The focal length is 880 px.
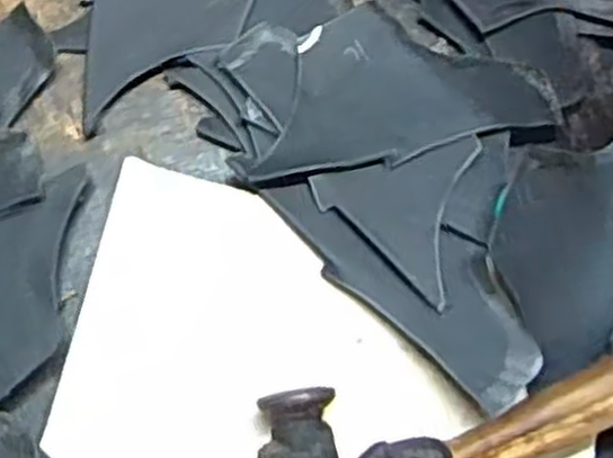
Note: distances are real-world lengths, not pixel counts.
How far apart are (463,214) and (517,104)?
0.062 metres

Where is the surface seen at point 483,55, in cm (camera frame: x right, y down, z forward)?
(8.5, -8.4, 42.8)

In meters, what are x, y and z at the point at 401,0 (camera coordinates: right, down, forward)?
(0.047, -0.114, 0.438)

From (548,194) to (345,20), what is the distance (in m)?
0.125

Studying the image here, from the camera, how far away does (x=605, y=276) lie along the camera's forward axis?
0.389 metres

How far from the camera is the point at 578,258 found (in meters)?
0.381

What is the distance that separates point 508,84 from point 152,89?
0.169 metres

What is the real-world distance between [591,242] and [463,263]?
0.178ft

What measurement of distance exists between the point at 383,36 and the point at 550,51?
3.24 inches

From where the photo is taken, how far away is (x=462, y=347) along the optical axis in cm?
36.7

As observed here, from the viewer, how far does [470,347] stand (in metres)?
0.367

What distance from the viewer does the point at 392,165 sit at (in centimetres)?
39.3

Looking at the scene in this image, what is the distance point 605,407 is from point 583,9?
19.4 centimetres

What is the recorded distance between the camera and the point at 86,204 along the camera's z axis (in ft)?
1.300

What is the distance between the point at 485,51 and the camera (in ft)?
1.404

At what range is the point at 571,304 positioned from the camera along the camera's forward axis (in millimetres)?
377

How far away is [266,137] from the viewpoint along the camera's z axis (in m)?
0.403

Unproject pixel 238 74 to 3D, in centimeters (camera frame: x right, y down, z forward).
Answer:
(-3.2, -7.2, 40.5)
